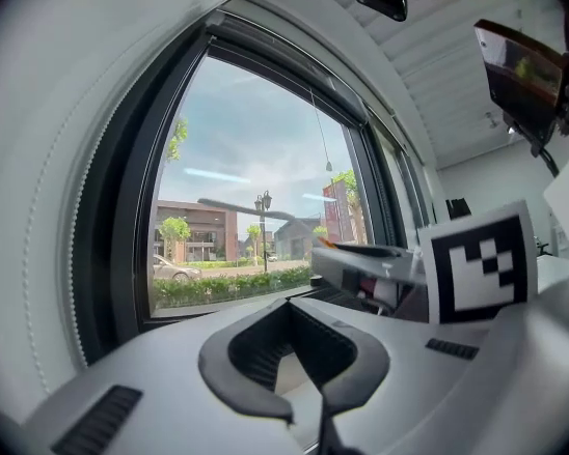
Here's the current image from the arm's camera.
[INFO] point x=245, y=319 depth value: 76 millimeters
[INFO] further back: point x=278, y=104 or point x=337, y=282: point x=278, y=104
[INFO] lens-to-point x=235, y=227 distance: 339 millimeters
[INFO] point x=362, y=174 distance from lens: 705 millimeters
[INFO] point x=287, y=87 depth estimate: 483 millimeters
